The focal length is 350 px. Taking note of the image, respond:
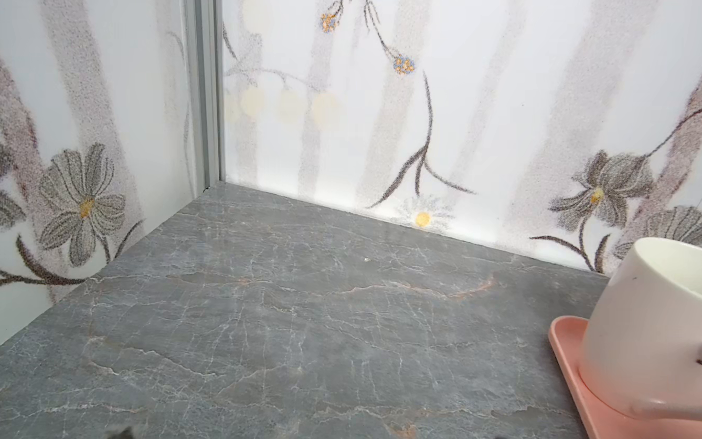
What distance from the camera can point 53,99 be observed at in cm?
27.2

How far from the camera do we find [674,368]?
0.754 ft

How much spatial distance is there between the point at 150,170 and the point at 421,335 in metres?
0.349

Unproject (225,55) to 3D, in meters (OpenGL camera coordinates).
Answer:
(-0.165, 0.197, -0.458)

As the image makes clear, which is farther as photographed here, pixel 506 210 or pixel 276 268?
pixel 506 210

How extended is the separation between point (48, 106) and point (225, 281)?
19.8cm

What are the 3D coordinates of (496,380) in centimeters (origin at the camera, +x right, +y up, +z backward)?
(10.9, -11.6, -27.4)

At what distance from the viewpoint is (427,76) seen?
1.447 feet

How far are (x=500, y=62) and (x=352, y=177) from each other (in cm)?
20.6

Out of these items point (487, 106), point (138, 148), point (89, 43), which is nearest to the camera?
point (89, 43)

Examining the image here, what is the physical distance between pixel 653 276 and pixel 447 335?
13.7 cm

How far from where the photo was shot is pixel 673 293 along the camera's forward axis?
0.223 meters

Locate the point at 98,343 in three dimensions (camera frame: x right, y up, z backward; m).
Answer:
(-0.183, -0.084, -0.229)

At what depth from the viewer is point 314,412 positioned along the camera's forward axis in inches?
8.70

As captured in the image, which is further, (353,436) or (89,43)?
(89,43)

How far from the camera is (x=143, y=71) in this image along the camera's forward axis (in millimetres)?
366

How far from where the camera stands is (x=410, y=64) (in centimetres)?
43.9

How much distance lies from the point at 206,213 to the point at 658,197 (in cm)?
52.5

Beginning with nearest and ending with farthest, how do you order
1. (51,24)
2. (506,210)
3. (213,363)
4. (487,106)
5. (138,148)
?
(213,363) < (51,24) < (138,148) < (487,106) < (506,210)

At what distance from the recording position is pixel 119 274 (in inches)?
11.47

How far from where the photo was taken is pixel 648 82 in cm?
41.5

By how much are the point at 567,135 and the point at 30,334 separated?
0.550 metres

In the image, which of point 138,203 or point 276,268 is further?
point 138,203
